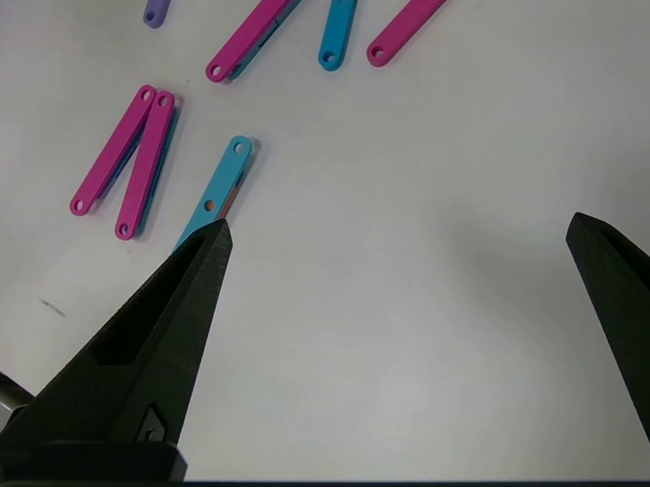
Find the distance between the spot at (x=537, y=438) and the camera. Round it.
The distance from the camera to the spot at (x=537, y=438) comes out to 0.25 metres.
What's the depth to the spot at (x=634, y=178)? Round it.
The camera sees the spot at (x=634, y=178) at a depth of 0.25 metres.
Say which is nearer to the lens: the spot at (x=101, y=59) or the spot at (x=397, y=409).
Of the spot at (x=101, y=59) and the spot at (x=397, y=409), the camera is closer to the spot at (x=397, y=409).
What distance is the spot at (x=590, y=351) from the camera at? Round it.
Along the camera's viewing axis, the spot at (x=590, y=351) is 0.24 metres out.
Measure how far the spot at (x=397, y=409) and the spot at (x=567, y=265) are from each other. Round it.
The real-world distance between the spot at (x=397, y=409) and the spot at (x=567, y=265) is approximately 0.14 metres.
